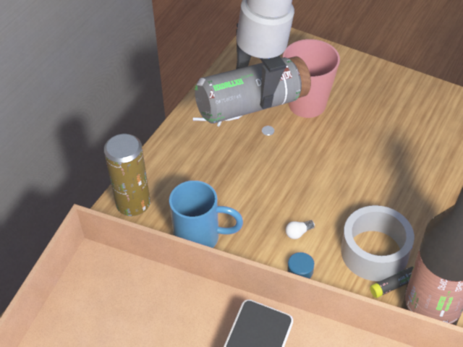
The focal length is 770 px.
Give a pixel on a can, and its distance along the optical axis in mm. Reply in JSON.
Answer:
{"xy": [127, 174], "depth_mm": 1083}

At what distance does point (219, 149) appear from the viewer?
1247 millimetres

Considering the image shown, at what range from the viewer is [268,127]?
1.273m

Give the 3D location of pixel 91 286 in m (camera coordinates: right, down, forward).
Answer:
(-0.197, 0.159, 1.083)

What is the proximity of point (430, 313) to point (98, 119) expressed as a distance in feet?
2.813

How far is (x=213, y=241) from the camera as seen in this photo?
1115mm

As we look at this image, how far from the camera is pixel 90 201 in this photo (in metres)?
1.693

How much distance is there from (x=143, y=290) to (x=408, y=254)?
37.2 centimetres

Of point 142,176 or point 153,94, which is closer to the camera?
point 142,176

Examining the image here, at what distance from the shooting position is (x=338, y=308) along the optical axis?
1016 mm

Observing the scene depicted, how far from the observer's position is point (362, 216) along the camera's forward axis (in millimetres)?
1105

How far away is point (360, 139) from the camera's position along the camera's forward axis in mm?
1256

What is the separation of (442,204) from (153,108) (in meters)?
0.827

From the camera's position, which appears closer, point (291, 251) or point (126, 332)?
point (126, 332)

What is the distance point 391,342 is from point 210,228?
0.952ft

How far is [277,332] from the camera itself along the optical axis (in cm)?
97.7

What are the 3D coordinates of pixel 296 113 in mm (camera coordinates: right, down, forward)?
(110, -100, 1290)

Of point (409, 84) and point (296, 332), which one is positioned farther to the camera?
point (409, 84)
